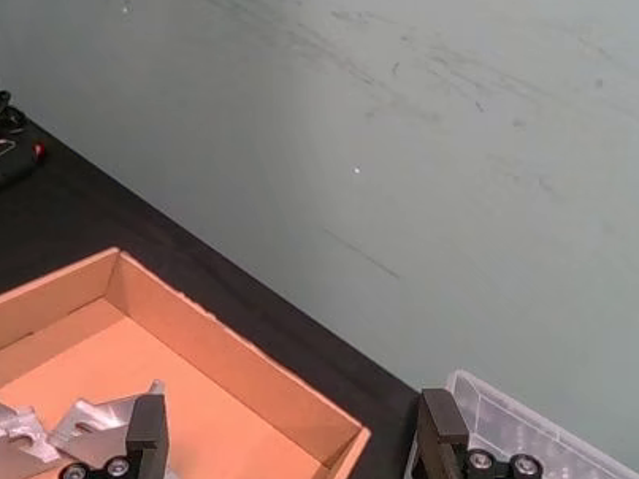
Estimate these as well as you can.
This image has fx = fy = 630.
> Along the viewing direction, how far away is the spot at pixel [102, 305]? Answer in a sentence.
Along the camera's viewing axis, the spot at pixel [102, 305] is 41.3cm out.
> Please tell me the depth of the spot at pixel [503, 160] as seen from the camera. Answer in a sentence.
From where the picture was taken, the spot at pixel [503, 160] is about 69.3cm away.
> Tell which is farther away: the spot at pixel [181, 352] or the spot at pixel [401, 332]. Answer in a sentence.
Ranking the spot at pixel [181, 352] and the spot at pixel [401, 332] by depth, the farther comes out as the spot at pixel [401, 332].
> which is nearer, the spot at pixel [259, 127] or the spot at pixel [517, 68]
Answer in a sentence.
Comparing how far the spot at pixel [259, 127] and the spot at pixel [517, 68] are from the camera, the nearer is the spot at pixel [517, 68].
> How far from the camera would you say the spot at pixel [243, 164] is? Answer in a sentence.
The spot at pixel [243, 164] appears at a camera distance of 82.3cm.
